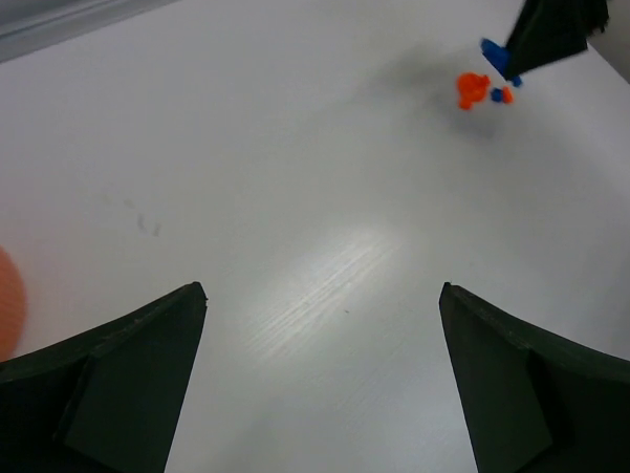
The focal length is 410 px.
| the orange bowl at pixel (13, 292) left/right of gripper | Left. |
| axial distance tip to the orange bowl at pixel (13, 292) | 86 mm. |
